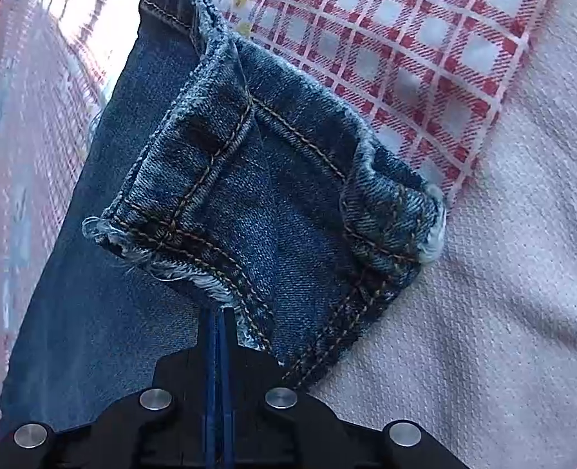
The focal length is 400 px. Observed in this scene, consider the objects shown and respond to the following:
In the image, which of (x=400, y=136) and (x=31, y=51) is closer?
(x=400, y=136)

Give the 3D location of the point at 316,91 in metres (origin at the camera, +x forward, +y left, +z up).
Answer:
(0.100, -0.008, 0.037)

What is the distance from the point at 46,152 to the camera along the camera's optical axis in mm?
327

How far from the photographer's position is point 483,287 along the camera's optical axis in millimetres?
79

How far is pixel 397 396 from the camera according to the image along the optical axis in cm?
9.2

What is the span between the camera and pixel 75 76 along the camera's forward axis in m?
0.285

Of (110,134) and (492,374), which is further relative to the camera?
(110,134)

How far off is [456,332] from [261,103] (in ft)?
0.257

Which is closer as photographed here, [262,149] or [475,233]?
[475,233]

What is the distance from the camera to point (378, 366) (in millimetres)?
96

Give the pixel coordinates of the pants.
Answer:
(248, 192)

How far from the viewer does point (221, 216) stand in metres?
0.113

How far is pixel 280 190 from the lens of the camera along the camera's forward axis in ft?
0.365

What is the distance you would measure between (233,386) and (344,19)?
3.85 inches

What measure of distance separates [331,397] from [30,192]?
407 mm

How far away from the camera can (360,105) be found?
99mm

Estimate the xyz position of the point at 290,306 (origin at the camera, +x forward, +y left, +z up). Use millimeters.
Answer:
(111, -1, -20)
